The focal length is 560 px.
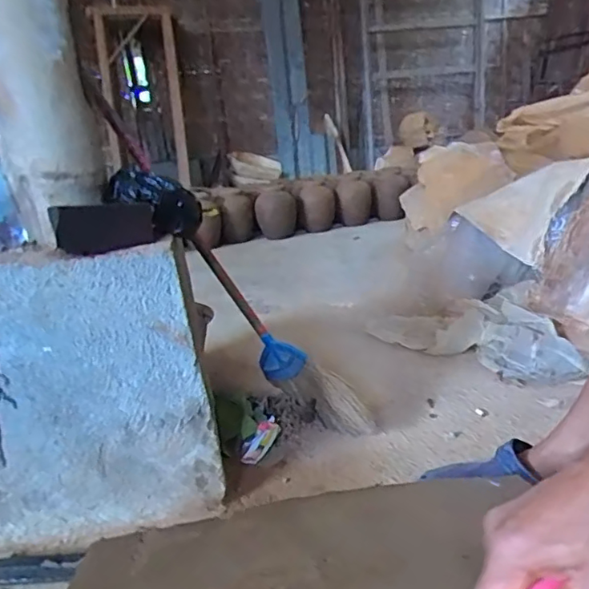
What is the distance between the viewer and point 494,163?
85.39 inches

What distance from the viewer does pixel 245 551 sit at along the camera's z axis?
42.3 cm

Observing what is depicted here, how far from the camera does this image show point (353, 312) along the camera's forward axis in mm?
1536

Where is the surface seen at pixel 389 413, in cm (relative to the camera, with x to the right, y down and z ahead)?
(17.8, 22.2, 102.3)

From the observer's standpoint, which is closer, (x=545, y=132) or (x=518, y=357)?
(x=518, y=357)

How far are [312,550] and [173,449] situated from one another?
43.5 cm

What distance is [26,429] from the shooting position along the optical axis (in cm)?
76.0

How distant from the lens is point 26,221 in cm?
78.3

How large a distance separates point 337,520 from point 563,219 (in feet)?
3.323

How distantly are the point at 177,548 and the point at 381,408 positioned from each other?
0.660 meters

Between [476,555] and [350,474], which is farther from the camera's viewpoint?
[350,474]

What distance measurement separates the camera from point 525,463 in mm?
710

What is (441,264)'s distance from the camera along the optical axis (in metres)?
1.594

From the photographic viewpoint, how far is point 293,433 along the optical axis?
99.9cm

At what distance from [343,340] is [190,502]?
63.4 cm

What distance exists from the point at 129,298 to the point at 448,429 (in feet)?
1.955

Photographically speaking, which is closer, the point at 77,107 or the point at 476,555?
the point at 476,555

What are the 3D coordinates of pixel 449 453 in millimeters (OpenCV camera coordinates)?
(263, 271, 927)

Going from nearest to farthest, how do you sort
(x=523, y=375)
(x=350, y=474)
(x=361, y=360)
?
(x=350, y=474) < (x=523, y=375) < (x=361, y=360)

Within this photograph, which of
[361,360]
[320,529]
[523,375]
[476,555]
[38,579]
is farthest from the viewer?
[361,360]

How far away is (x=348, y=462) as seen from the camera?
0.902m

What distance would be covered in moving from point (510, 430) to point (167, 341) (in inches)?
25.27

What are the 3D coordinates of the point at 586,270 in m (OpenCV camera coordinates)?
(0.603, -0.047, 1.152)
